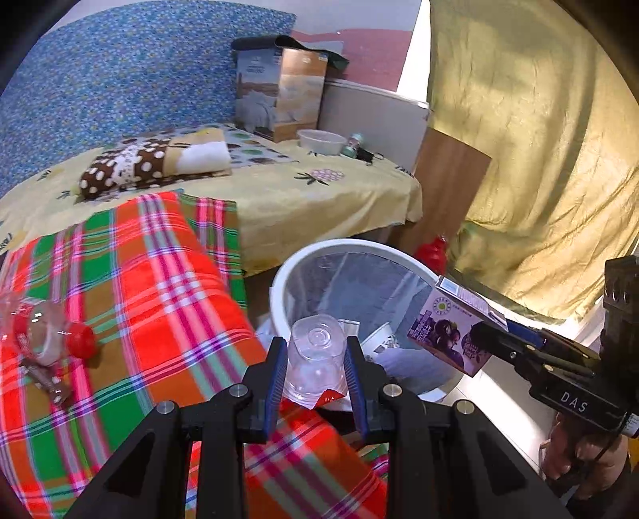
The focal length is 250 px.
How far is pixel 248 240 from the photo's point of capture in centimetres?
55.1

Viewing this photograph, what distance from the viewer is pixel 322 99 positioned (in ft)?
3.559

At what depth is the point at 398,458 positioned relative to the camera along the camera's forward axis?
1.94 inches

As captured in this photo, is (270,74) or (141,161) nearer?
(141,161)

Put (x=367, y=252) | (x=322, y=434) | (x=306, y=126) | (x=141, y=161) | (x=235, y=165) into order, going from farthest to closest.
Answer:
1. (x=306, y=126)
2. (x=235, y=165)
3. (x=141, y=161)
4. (x=367, y=252)
5. (x=322, y=434)

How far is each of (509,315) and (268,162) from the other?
119.9cm

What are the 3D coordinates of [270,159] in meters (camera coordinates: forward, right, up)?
(0.796, -0.167, 0.430)

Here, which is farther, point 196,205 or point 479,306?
point 196,205

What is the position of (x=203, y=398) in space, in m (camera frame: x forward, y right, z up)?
(0.153, -0.084, -0.087)

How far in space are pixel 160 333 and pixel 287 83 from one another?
1.125m

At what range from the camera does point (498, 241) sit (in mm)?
815

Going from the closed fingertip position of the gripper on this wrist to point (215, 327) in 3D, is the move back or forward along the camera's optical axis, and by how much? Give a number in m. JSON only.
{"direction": "forward", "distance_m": 0.064}

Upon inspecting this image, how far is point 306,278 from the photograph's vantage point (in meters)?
0.327

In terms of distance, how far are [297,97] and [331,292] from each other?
1.044 meters

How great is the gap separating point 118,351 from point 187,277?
0.104 m

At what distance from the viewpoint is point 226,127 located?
3.557ft

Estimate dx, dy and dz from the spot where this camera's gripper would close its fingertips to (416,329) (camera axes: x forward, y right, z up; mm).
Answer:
(63, 84, -7)

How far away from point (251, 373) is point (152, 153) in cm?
69.7

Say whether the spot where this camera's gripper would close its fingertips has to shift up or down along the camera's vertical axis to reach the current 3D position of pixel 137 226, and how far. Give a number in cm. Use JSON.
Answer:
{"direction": "up", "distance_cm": 10.8}

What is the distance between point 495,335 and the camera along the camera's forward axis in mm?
137

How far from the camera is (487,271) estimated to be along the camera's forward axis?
888 millimetres

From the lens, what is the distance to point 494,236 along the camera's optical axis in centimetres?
82.3

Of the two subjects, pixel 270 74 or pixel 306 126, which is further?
pixel 306 126

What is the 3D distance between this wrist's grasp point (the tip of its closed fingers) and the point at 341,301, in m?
0.260

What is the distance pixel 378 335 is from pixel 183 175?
0.643 meters

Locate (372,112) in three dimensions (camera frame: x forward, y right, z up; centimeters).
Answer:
(94.0, 25.6, 78.4)

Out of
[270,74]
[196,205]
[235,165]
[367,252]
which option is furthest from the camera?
[270,74]
